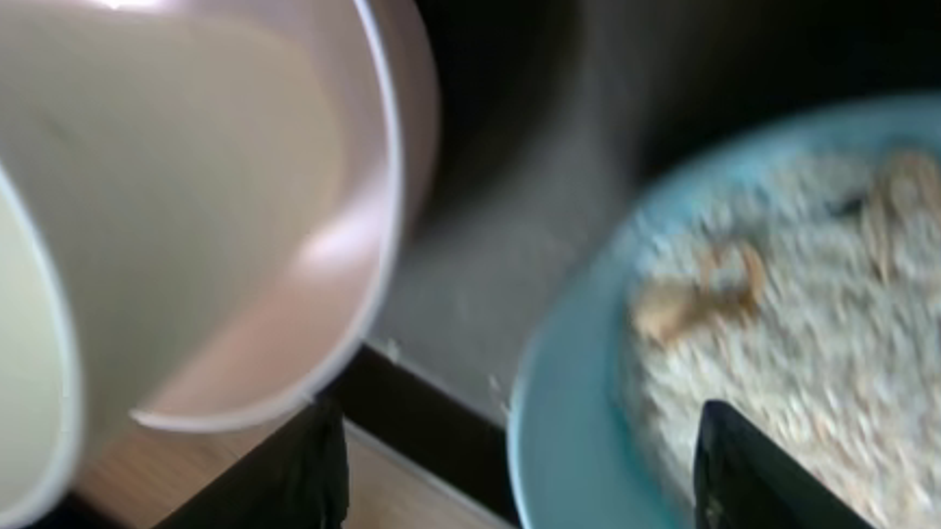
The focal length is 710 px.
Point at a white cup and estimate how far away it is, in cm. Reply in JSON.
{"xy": [81, 152], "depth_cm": 8.4}
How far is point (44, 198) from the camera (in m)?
0.08
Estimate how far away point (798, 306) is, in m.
0.14
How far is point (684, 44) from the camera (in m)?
0.14
